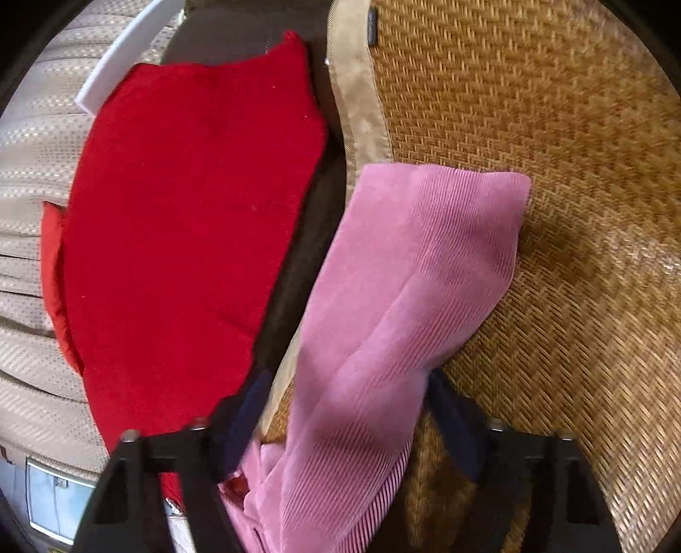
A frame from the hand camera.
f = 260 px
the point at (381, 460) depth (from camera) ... 9 cm
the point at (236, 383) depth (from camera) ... 28 cm
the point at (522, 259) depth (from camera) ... 8 cm
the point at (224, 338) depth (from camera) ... 26 cm
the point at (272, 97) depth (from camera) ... 19 cm
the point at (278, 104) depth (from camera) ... 19 cm
